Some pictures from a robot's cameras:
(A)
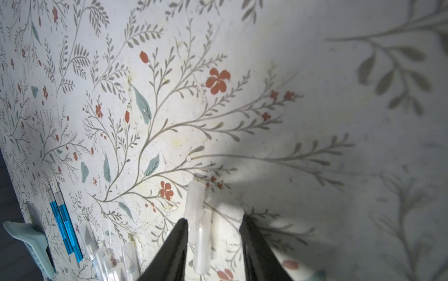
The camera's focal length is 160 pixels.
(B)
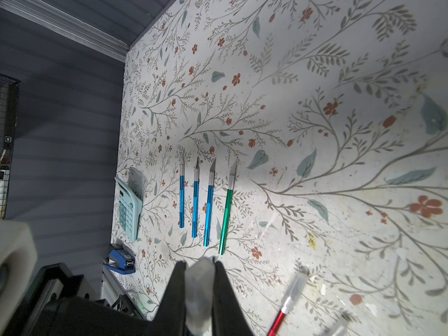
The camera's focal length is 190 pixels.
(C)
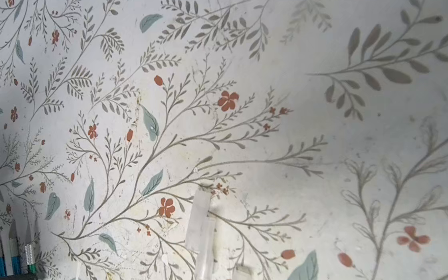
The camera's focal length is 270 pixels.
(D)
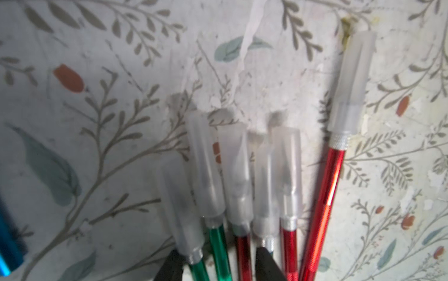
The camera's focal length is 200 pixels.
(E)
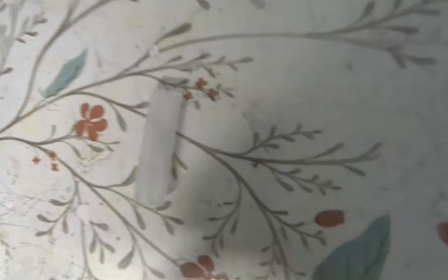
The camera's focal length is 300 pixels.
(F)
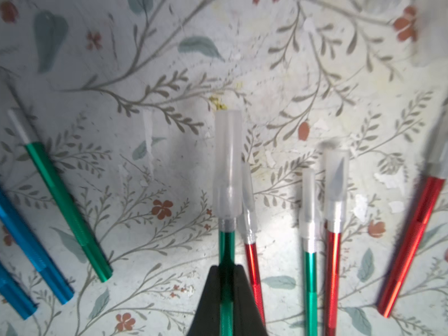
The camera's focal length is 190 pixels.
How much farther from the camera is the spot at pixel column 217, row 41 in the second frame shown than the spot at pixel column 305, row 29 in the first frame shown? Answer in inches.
10.3in

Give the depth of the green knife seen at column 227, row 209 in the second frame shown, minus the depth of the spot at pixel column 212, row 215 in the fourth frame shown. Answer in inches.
7.7in

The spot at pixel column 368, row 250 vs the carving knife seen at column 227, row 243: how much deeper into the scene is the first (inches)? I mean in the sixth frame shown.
1.8in

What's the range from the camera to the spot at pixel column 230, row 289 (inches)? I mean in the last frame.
3.2in

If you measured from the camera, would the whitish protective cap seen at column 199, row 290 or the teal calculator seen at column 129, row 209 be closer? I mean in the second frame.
the whitish protective cap

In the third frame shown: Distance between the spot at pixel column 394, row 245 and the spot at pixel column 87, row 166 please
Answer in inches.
9.6in

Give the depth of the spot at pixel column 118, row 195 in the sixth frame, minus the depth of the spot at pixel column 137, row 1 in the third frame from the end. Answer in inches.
2.2in

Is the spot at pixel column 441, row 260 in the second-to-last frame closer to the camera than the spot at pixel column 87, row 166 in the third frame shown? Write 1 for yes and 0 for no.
1

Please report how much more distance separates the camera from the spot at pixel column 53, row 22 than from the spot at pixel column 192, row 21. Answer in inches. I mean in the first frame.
3.3in

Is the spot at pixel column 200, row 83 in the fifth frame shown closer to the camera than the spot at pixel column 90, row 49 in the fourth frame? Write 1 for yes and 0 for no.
0

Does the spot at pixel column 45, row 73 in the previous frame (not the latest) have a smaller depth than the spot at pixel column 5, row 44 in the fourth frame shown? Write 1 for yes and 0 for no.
0

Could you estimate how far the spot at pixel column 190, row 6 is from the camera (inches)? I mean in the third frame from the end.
2.8in

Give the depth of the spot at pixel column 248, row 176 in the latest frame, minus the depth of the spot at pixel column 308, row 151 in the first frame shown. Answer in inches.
1.8in

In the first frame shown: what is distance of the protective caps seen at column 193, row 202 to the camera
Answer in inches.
4.2in

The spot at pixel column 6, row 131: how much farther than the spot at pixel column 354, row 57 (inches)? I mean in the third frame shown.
5.4in

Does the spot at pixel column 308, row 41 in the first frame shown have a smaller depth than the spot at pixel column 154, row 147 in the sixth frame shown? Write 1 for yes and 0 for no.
1

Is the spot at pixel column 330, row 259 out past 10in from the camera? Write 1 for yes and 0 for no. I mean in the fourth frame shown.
0

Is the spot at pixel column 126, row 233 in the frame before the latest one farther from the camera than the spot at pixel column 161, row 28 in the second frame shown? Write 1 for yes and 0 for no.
0

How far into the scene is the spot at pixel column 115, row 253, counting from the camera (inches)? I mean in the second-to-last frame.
4.8in

